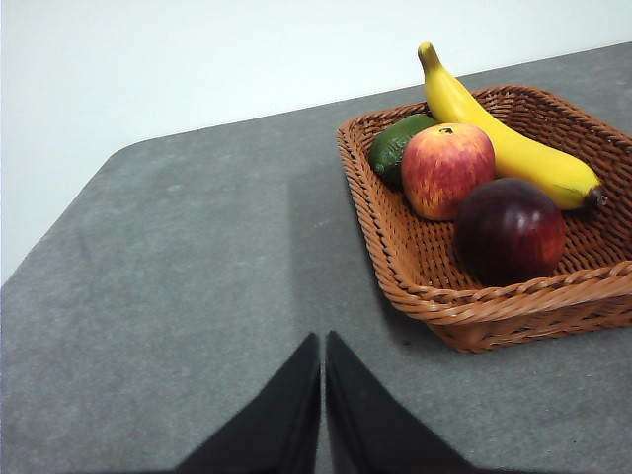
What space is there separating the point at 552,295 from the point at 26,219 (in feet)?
2.660

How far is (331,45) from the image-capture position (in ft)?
2.184

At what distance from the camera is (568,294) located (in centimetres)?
20.3

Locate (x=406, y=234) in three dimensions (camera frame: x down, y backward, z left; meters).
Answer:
(-0.002, -0.345, -0.064)

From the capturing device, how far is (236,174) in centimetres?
53.5

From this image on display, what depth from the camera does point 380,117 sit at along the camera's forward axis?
439 mm

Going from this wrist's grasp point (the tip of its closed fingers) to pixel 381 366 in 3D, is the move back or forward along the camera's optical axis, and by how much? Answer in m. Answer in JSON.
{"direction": "forward", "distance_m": 0.135}

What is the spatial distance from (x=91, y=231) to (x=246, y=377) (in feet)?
0.969

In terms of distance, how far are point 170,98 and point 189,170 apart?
175mm

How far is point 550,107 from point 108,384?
402 mm

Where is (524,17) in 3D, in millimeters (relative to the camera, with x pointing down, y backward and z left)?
(-329, -673, -301)

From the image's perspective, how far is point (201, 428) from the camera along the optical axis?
246mm

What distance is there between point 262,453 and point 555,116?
0.395m

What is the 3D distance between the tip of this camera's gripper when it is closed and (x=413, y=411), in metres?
0.132

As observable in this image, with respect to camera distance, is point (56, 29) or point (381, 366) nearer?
point (381, 366)

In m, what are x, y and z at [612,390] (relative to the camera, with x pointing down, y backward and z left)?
(0.076, -0.223, -0.143)

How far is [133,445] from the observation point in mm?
244

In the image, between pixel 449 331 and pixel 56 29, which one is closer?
pixel 449 331

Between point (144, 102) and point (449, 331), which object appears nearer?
point (449, 331)

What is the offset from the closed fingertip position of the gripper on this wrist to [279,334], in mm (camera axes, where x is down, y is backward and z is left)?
(34, -172, 30)

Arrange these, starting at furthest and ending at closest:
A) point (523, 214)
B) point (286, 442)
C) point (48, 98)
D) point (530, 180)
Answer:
point (48, 98) > point (530, 180) > point (523, 214) > point (286, 442)

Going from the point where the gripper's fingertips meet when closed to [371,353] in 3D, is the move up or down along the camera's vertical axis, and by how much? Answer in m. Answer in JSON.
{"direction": "down", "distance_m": 0.040}

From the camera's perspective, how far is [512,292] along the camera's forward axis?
20.7 cm

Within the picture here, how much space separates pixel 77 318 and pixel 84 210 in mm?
214

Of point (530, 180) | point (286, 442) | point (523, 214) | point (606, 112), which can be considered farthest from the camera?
point (606, 112)

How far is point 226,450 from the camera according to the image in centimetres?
7.2

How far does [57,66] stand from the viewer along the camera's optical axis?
2.100 feet
